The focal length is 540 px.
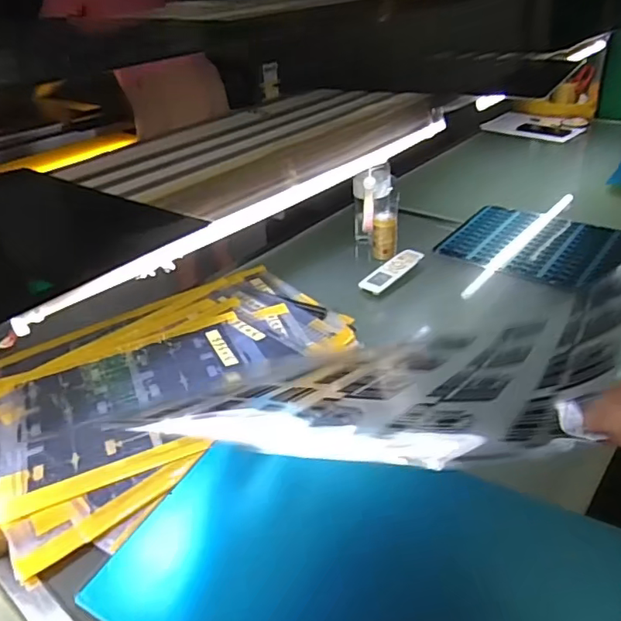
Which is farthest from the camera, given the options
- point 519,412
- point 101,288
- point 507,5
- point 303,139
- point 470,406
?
point 507,5

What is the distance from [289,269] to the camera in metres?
1.267

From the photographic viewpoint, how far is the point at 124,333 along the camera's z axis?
3.103 feet

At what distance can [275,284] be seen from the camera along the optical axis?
1068mm

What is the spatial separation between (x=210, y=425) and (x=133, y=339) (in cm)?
60.8

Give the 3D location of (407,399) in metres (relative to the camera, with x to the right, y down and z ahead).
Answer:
(0.065, 0.060, 0.364)

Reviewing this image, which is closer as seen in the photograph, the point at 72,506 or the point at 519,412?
the point at 519,412

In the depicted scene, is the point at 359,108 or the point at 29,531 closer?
the point at 29,531

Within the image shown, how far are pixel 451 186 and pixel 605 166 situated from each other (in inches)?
18.98

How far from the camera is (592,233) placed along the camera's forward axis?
44.27 inches

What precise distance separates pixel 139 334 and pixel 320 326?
0.313 metres

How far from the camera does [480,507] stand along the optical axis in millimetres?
590

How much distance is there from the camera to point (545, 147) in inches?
70.94

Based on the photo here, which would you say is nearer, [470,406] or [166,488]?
[470,406]

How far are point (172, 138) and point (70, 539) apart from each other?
64.1 centimetres

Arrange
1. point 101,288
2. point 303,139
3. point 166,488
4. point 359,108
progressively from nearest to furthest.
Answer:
point 101,288
point 166,488
point 303,139
point 359,108

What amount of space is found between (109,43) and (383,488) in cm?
177.4

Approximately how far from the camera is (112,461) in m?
0.708

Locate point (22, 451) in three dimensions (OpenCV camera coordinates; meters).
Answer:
(-0.388, 0.190, 0.733)

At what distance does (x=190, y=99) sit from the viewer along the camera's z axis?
164.1cm

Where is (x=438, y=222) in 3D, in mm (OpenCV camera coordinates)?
(290, -199, 1232)

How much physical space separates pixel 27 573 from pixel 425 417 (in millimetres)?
506

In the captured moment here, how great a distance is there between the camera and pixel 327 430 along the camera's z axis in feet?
1.083
